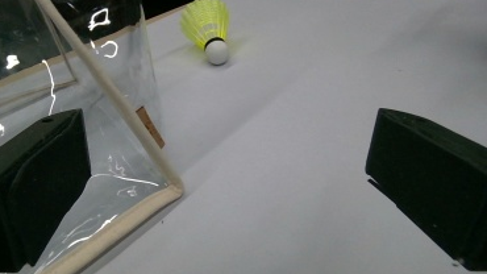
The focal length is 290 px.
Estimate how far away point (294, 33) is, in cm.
37.6
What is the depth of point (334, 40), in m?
0.344
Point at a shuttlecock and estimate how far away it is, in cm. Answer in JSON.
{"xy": [204, 16], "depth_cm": 34.0}
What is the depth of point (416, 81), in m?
0.255
